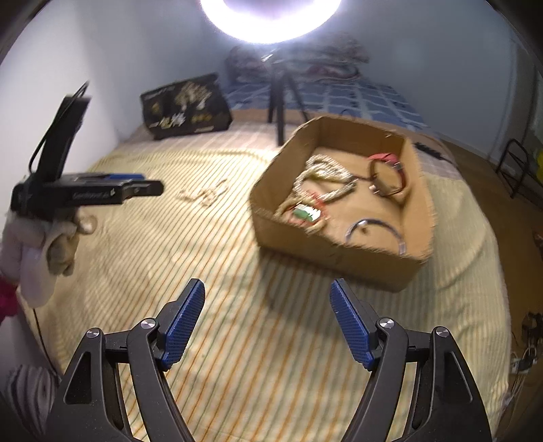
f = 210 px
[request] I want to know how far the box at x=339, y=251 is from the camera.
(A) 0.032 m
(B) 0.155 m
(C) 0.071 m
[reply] B
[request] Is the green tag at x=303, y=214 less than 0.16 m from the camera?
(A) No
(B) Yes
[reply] A
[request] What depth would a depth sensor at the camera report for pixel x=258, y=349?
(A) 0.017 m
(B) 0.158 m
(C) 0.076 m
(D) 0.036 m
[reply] B
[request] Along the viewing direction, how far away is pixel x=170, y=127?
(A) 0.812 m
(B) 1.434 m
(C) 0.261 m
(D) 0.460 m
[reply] D
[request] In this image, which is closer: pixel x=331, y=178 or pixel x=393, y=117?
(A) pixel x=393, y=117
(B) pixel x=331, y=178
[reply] B
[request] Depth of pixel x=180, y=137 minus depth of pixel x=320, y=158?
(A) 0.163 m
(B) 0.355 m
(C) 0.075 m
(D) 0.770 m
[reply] A
